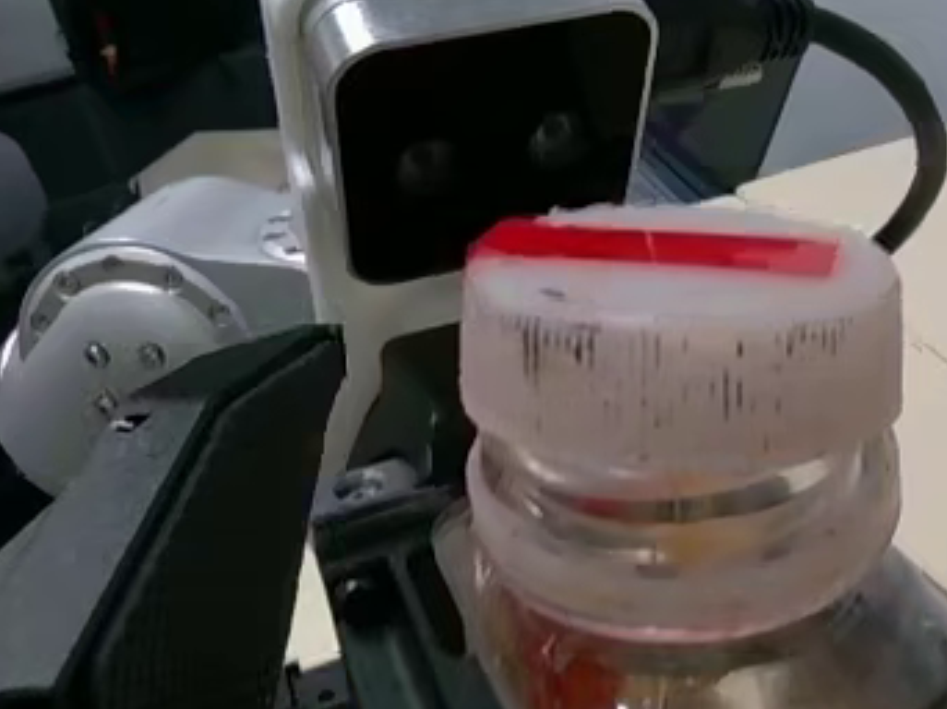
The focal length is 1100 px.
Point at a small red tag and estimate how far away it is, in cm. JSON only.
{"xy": [521, 239], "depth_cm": 9.9}
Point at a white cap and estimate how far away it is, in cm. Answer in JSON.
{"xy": [641, 339], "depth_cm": 7.9}
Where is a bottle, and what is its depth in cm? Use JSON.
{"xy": [701, 671], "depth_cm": 8.5}
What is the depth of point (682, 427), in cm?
8.0
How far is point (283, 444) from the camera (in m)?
0.083
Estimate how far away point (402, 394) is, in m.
0.153
